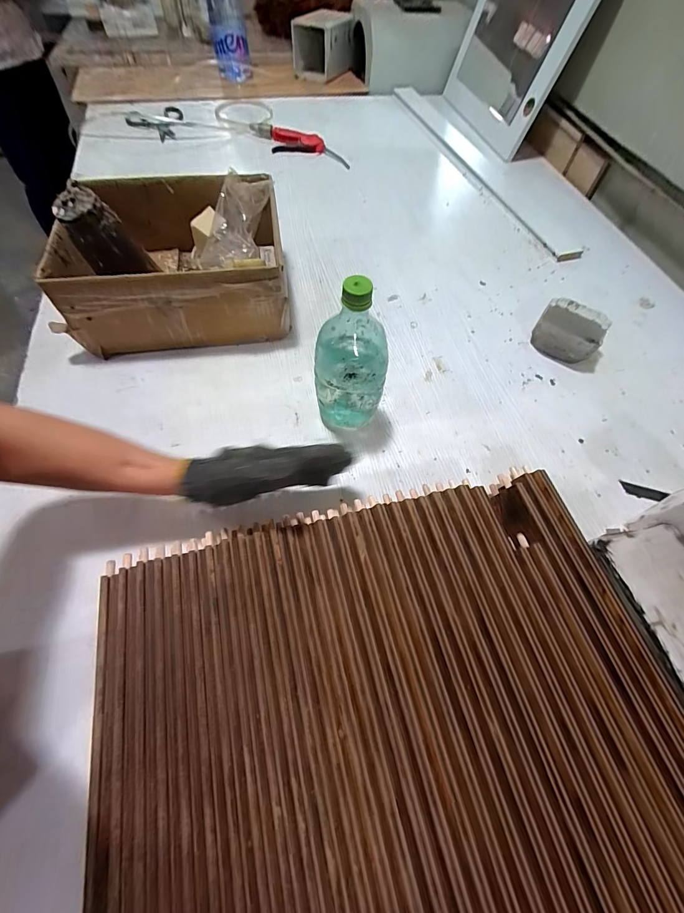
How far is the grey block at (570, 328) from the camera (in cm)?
59.0
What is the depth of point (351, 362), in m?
0.400
